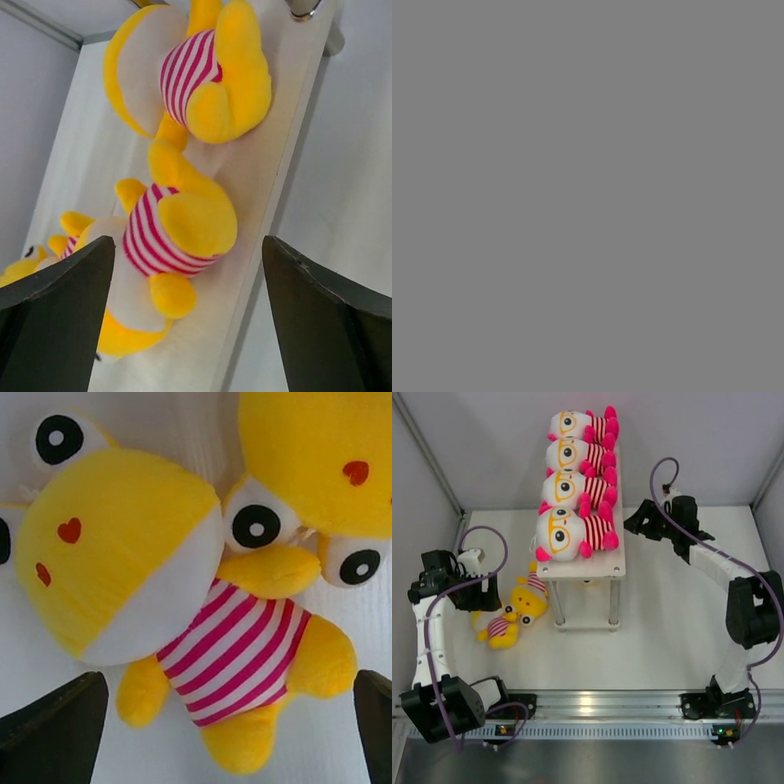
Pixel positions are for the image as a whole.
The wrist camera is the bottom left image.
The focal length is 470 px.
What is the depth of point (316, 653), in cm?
23.4
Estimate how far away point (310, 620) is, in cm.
24.7
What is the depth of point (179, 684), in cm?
24.6
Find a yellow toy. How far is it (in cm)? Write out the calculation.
Pixel: (197, 618)
Endpoints: (28, 506), (296, 693)
Size in pixels = √((296 − 28)² + (693 − 506)²) = 327 px
Real size ≈ 15.8 cm
Distance from the camera = focal length × real size / size in pixels = 470 × 15.8 / 327 = 22.7 cm
